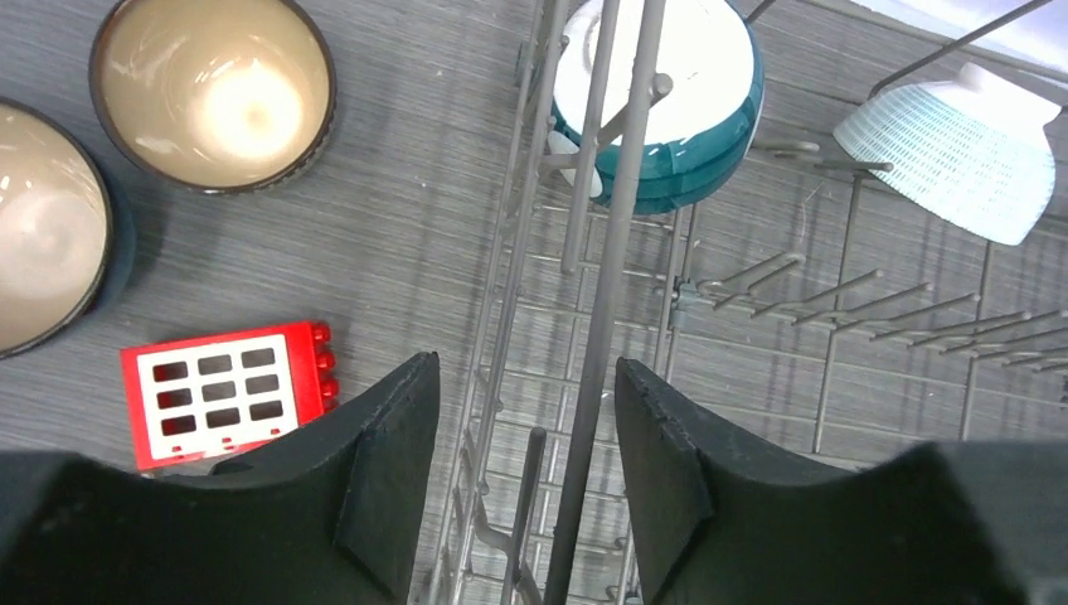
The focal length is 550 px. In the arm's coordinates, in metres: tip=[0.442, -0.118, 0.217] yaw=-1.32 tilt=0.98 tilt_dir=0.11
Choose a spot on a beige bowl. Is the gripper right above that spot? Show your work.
Beige bowl: at (213, 82)
Where the gripper would land: (466, 364)
Offset right in the image ~ -0.146 m
Offset up in the image ~ 0.157 m
Image right, in the arm's axes = (cos(yaw), sin(yaw)) = (cos(-1.32), sin(-1.32)) = (0.248, -0.969)
Image up, in the arm's axes = (-sin(yaw), cos(yaw)) = (0.969, 0.248)
Move = offset right * image right + offset up * image up = -0.146 * (0.248, -0.969) + 0.157 * (0.969, 0.248) = (0.116, 0.180) m
Target = tip + move = (0.442, -0.118) + (0.116, 0.180) = (0.558, 0.062) m
Length of the move = sqrt(0.116**2 + 0.180**2) = 0.214 m
Lined up (within 0.02 m)? 0.214 >= 0.02, so no
